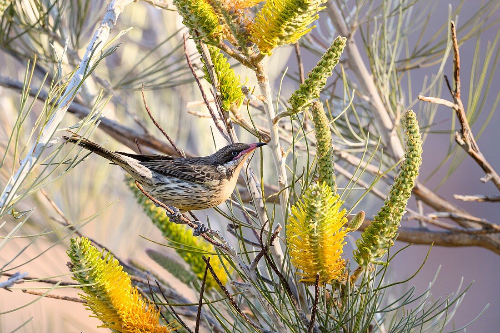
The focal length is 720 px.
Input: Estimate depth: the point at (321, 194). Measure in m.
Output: 0.733
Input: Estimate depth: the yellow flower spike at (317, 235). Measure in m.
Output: 0.749
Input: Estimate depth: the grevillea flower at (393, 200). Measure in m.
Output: 0.772
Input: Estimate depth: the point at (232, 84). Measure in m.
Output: 0.863
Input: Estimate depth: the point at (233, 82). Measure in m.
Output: 0.866
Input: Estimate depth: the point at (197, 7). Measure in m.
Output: 0.786
